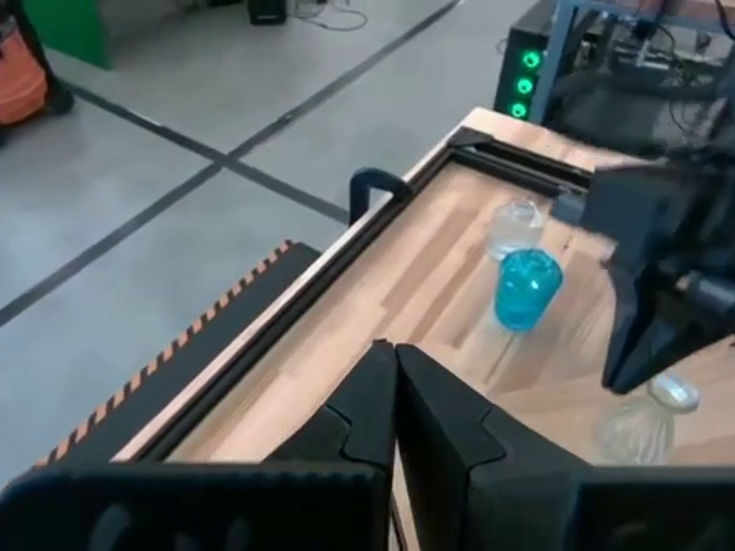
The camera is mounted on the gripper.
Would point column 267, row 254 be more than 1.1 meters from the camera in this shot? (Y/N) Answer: Y
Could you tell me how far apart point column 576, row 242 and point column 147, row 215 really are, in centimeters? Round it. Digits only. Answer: 182
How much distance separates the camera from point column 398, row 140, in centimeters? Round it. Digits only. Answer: 244
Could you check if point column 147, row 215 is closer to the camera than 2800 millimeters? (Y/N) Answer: Y
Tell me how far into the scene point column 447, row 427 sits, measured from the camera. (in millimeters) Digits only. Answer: 68
